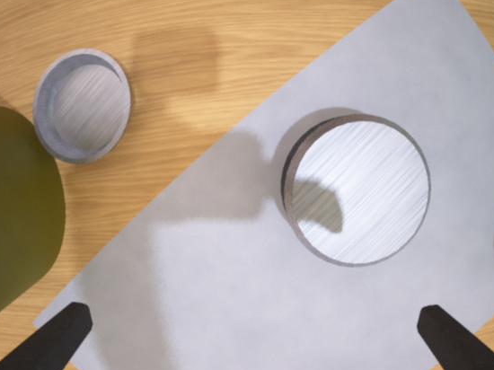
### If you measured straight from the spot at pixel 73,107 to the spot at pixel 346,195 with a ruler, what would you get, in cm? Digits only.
17.7

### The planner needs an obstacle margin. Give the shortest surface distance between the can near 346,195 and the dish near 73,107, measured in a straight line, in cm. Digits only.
9.5

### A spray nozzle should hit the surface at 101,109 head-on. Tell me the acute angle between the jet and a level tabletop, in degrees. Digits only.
90

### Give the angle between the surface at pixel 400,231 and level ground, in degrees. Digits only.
0

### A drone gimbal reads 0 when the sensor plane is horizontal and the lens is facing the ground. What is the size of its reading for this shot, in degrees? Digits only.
9

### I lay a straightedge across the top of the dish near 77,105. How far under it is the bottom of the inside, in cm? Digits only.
1.3

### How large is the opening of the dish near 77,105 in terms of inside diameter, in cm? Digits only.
6.5

